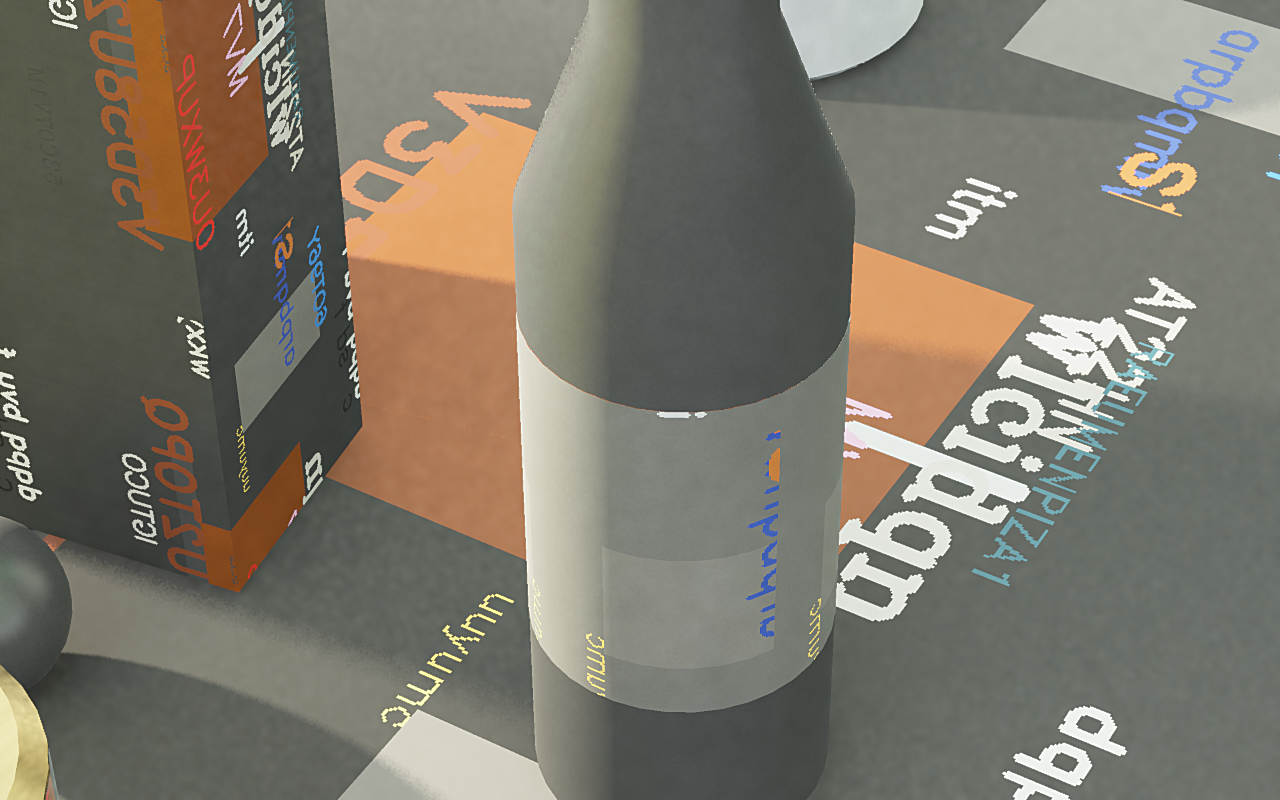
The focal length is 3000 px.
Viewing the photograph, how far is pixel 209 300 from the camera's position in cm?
59.7

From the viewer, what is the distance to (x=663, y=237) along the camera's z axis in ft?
1.630

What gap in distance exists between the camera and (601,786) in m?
0.586

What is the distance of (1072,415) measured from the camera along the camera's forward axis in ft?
2.262

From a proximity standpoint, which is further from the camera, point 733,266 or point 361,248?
point 361,248

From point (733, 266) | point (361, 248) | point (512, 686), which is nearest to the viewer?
point (733, 266)

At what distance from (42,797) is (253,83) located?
0.588ft

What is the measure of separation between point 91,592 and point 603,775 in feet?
0.434

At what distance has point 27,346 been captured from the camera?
623mm

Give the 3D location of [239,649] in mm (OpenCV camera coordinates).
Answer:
(-85, 53, 634)

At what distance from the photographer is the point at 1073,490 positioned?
67.0 cm

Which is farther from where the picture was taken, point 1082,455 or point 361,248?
point 361,248

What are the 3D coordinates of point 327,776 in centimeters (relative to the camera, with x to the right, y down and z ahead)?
(-6.3, 7.6, 60.7)

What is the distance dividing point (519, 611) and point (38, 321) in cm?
11.8

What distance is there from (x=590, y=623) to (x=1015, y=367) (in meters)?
0.181

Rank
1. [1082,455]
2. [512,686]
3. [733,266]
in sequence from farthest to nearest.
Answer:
1. [1082,455]
2. [512,686]
3. [733,266]

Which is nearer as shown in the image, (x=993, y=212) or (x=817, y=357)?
(x=817, y=357)

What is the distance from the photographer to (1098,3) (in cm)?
81.9

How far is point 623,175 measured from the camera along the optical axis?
19.49 inches

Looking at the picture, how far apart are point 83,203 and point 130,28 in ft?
0.159

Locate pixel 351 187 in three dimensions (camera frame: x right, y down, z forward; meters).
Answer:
(-0.073, -0.054, 0.757)

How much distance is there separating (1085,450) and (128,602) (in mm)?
217

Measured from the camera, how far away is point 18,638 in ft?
1.971
